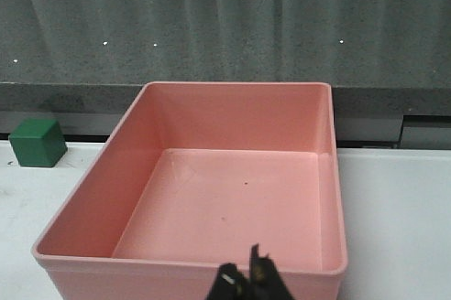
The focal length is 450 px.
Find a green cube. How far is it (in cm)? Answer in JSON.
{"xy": [37, 140], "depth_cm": 60.7}
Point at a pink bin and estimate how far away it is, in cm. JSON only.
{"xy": [210, 170], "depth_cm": 60.2}
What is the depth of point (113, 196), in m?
0.48
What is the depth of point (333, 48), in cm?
69.7
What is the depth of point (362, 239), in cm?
49.4
